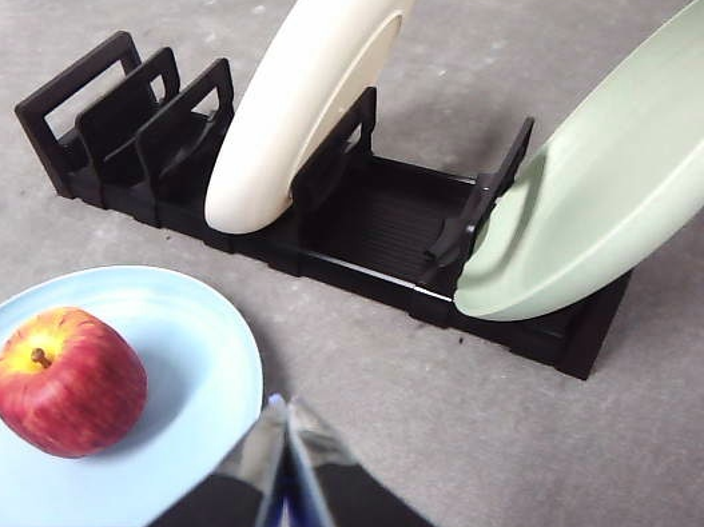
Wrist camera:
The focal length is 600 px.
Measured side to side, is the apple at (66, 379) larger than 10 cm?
no

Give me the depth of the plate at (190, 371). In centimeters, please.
~35.6 cm

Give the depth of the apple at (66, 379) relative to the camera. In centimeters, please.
~27.9 cm

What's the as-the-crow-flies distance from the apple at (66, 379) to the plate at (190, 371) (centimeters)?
~8.9 cm

